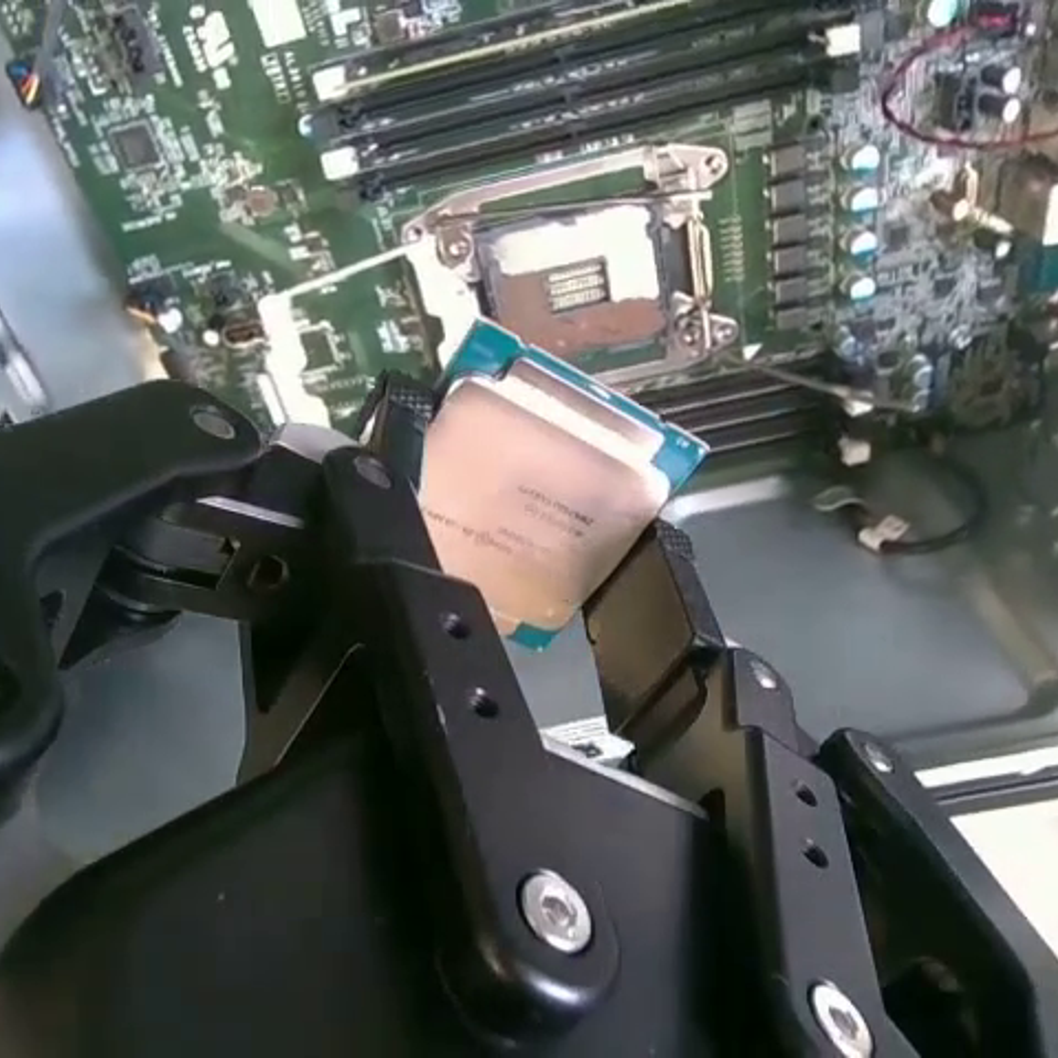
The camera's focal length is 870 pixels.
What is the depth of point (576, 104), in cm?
25.5
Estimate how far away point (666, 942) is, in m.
0.074
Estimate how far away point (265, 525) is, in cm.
10.2
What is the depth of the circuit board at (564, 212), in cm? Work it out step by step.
Actual size ≈ 28.3 cm
Endpoints: (93, 212), (986, 212)
Size in pixels = 986 - 93 = 893 px
Depth = focal length · actual size / size in pixels = 870 · 28.3 / 893 = 27.6 cm
